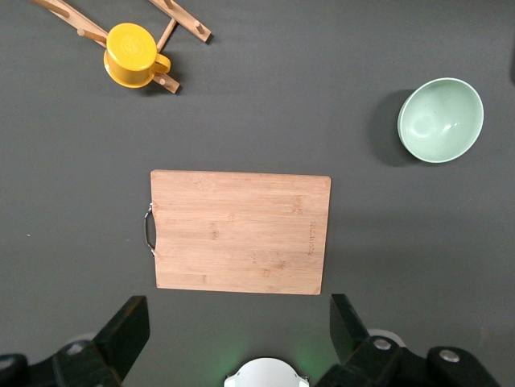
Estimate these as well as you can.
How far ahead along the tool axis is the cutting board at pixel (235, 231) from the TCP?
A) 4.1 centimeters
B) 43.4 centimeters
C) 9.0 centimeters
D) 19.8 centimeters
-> B
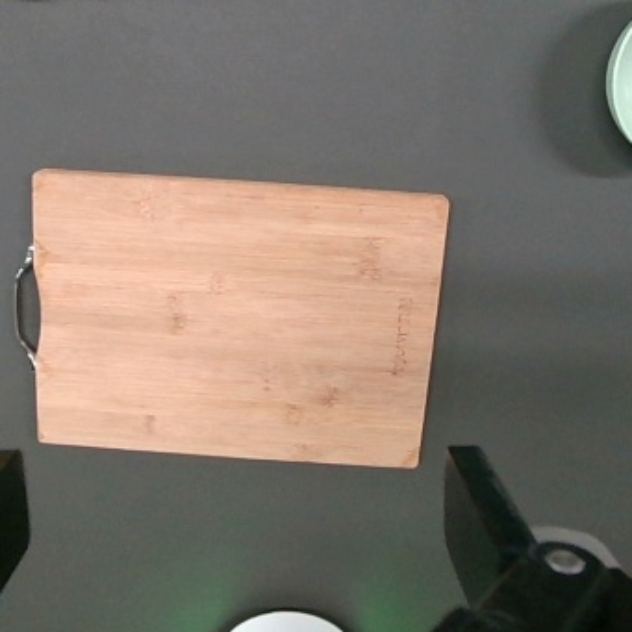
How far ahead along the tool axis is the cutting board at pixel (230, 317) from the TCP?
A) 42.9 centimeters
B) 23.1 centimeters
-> A
